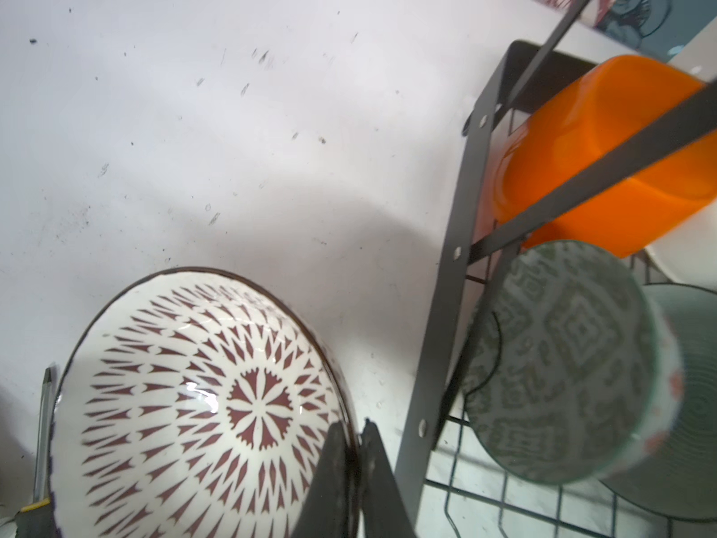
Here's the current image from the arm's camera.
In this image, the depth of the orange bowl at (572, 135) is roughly 17.2 centimeters.
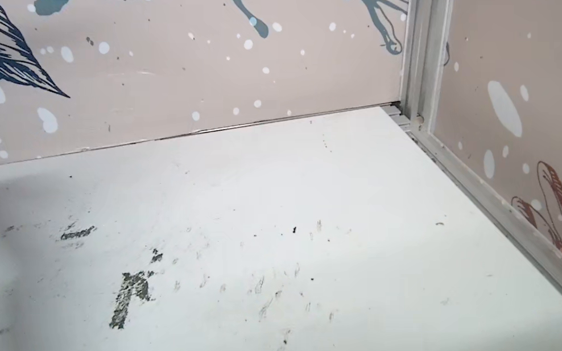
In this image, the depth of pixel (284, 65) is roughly 48.8 centimeters.
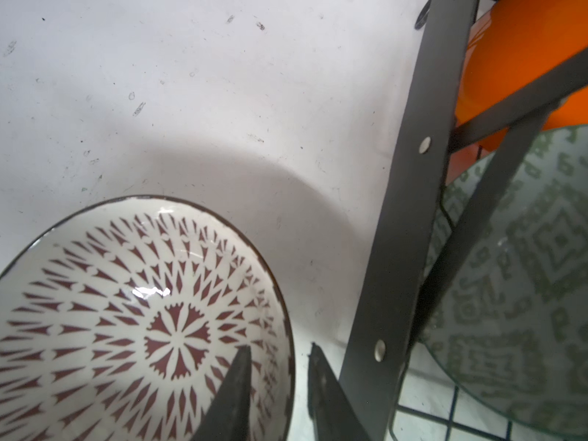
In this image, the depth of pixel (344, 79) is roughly 19.4 centimeters.
